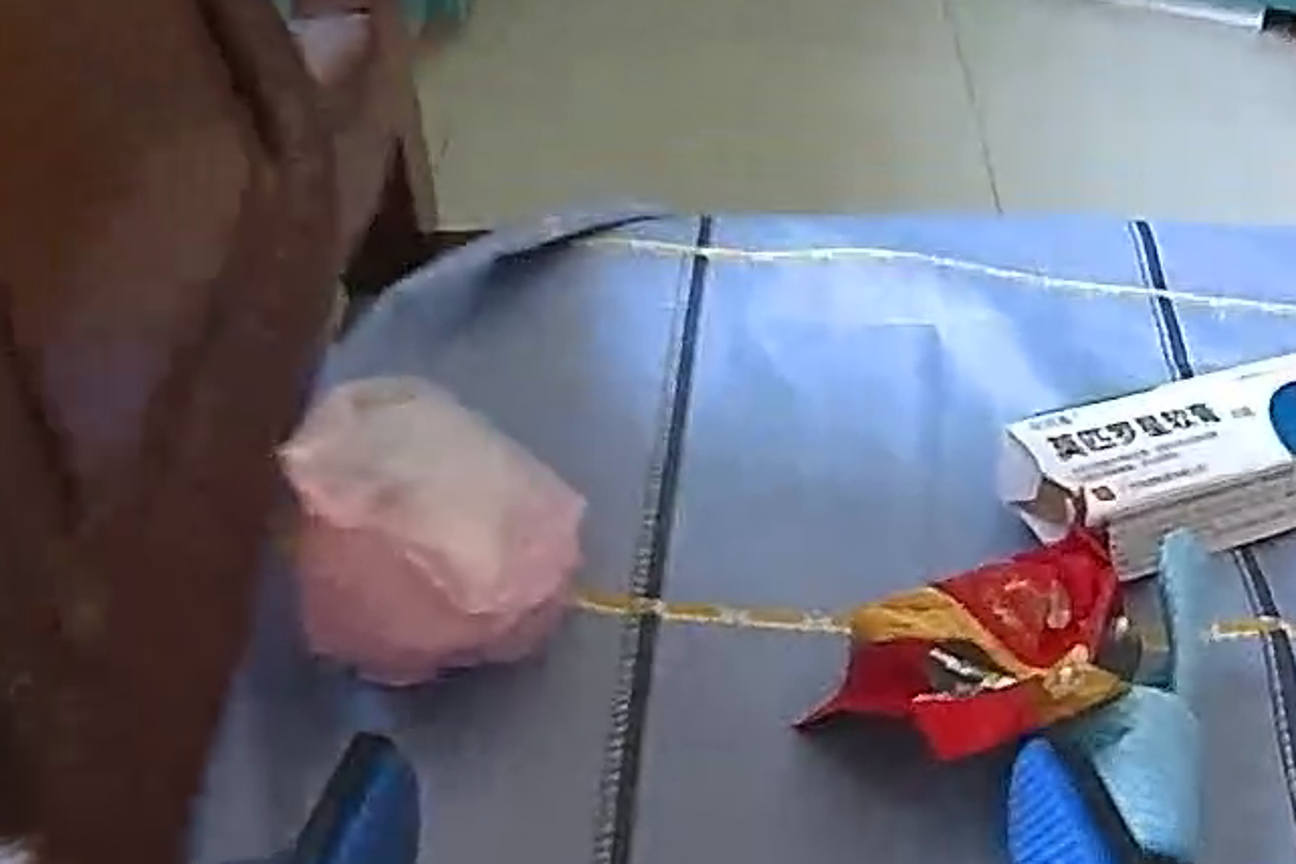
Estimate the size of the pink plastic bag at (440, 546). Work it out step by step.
Real span ≈ 6.5 cm
Edges: (419, 379), (456, 667)
Span in pixels = √((456 - 419)² + (667 - 379)²) = 290 px
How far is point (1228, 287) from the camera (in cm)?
42.1
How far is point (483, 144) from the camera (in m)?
1.311
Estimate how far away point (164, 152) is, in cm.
22.0
